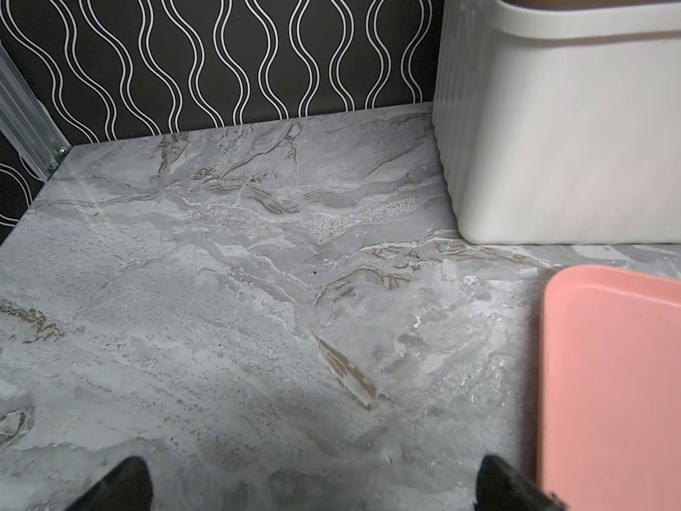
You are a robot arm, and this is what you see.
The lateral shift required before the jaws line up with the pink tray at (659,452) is 15.4cm to the right.
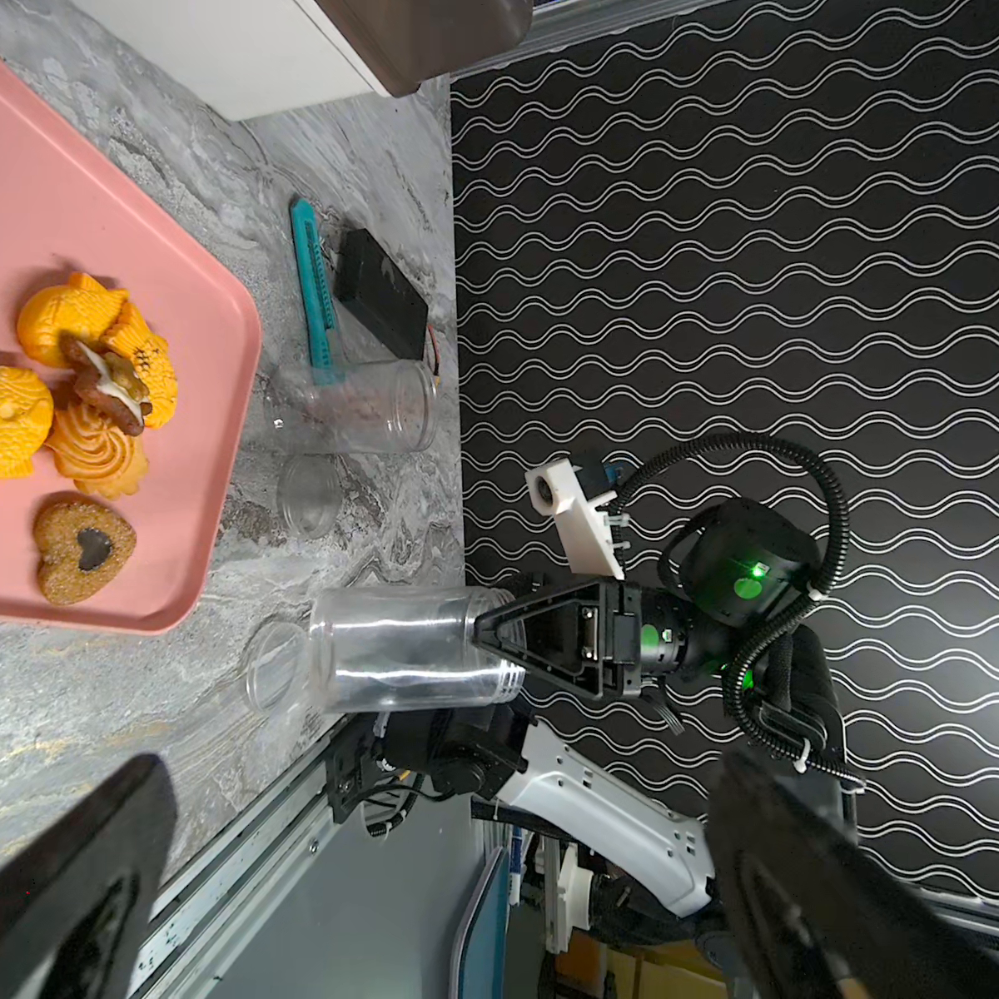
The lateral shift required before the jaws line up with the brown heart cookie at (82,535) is 18.4cm to the left.
